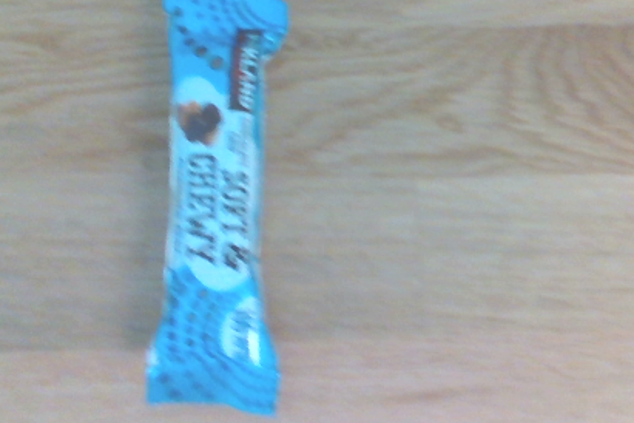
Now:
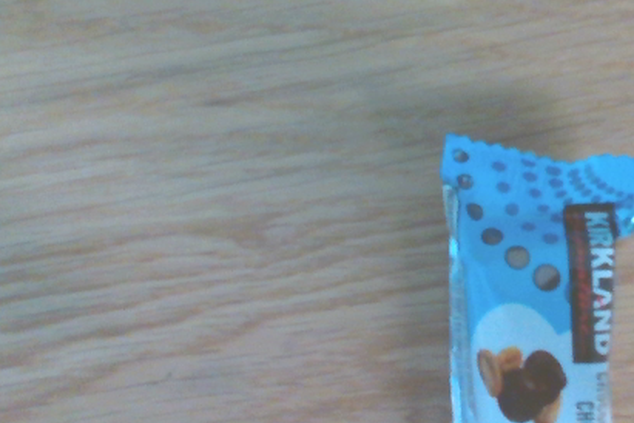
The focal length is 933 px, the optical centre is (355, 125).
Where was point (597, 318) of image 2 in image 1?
[241, 86]
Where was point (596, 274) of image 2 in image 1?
[243, 61]
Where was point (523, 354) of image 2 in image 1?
[199, 104]
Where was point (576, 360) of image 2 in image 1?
[229, 108]
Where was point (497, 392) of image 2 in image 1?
[182, 126]
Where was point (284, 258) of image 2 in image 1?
[71, 59]
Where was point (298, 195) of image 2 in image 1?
[82, 21]
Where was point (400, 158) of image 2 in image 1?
[147, 4]
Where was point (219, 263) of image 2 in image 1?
[30, 59]
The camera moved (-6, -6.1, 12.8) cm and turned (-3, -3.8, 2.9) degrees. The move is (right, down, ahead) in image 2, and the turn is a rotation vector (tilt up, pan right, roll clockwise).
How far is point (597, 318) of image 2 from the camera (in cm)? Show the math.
Match in image 1: (241, 86)
Lens distortion: small
With the camera's turn undone = (241, 86) rotated by (3, 3.8, -2.9) degrees = (300, 42)
Shift in x = 300 - 597 = -297 px
Pixels from centre = 300 - 355 = -55 px
Depth = (focal length · move right - pixels from centre · move ahead) / shift = (933 · (-6) - (-55) · 12.8) / (-297) = (-5598 - (-704)) / (-297) = -4894 / (-297) = 16.5 cm
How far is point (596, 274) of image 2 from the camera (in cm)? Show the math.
Match in image 1: (243, 61)
Lens distortion: small
With the camera's turn undone = (243, 61) rotated by (3, 3.8, -2.9) degrees = (301, 16)
Shift in x = 301 - 596 = -295 px
Pixels from centre = 301 - 355 = -54 px
Depth = (focal length · move right - pixels from centre · move ahead) / shift = (933 · (-6) - (-54) · 12.8) / (-295) = (-5598 - (-691.2)) / (-295) = -4906.8 / (-295) = 16.6 cm
